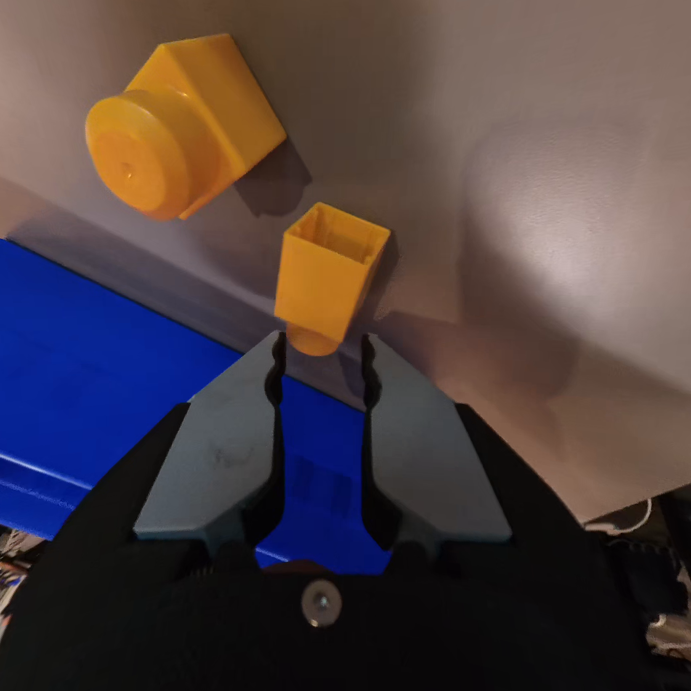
From the camera's point of view, which is nearer: the point at (268, 474) or the grey table near (533, 224)?
=> The point at (268, 474)
In this image, is the point at (231, 317) over 3.4 inches away from the camera?
=> Yes
How far off is the point at (363, 338) from whoever took this picture?
=> 5.4 inches
Depth check: is the point at (610, 410) in front of the point at (439, 3) from the camera's point of view?
=> No
whether the point at (513, 137) is farther from the viewer than the point at (588, 405)
=> No
What is the direct line distance between the point at (610, 410) and the grey table near (533, 224)?
=> 4.7 inches
